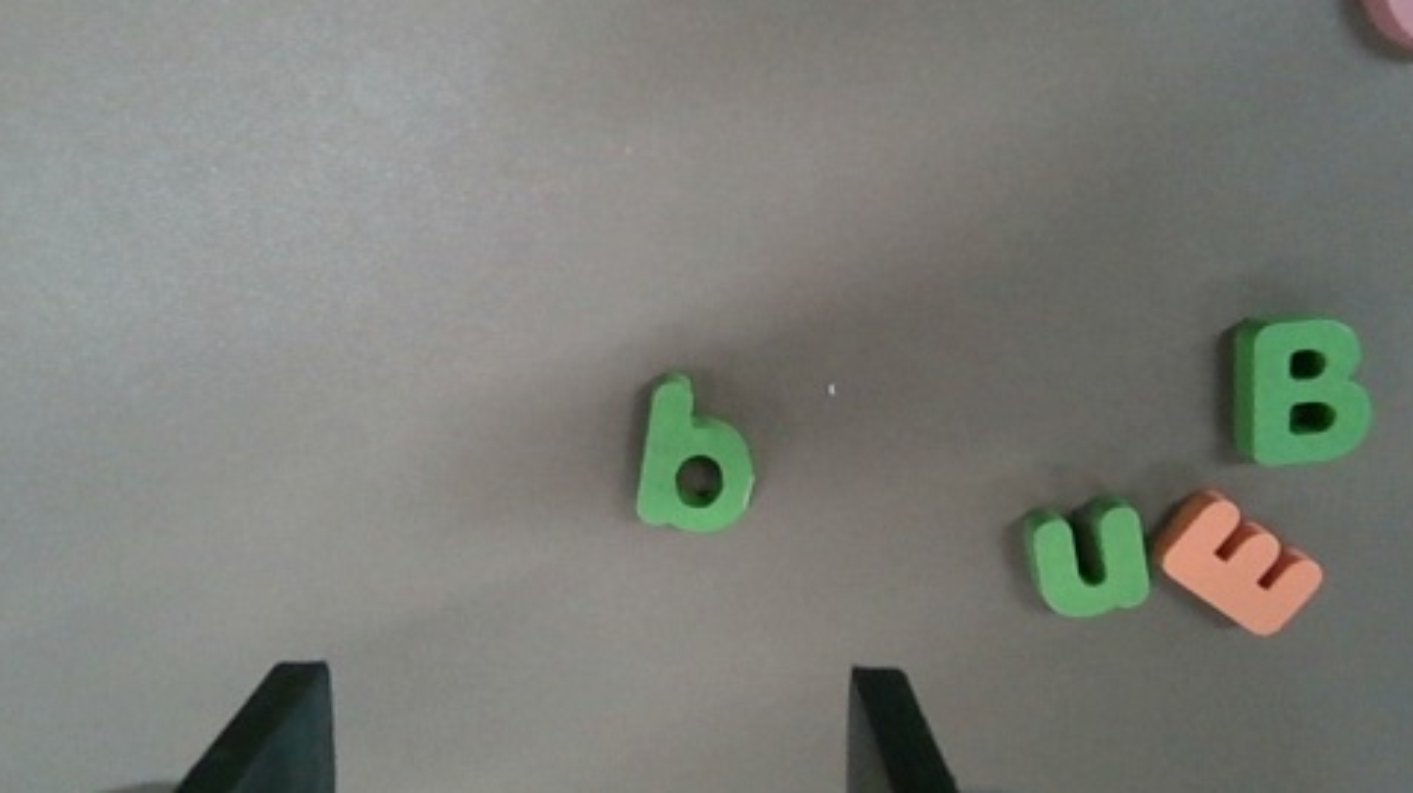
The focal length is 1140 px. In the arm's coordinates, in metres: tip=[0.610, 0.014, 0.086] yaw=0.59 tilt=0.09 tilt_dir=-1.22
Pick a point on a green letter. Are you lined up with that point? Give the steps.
Green letter: at (697, 462)
Going straight down, the gripper lands at: (621, 524)
Offset right in the picture ≈ 0.017 m
Offset up in the picture ≈ 0.015 m
Picture right, in the arm's axes = (cos(yaw), sin(yaw)) = (cos(0.59), sin(0.59)) = (0.831, 0.556)
Picture up, in the arm's axes = (-sin(yaw), cos(yaw)) = (-0.556, 0.831)
Move = offset right · picture right + offset up · picture up = 0.017 · (0.831, 0.556) + 0.015 · (-0.556, 0.831) = (0.006, 0.022) m
Goal = tip + move = (0.610, 0.014) + (0.006, 0.022) = (0.616, 0.036) m
Length of the move = √(0.006² + 0.022²) = 0.023 m
Lined up (within 0.02 m)? 0.023 ≥ 0.02, so no
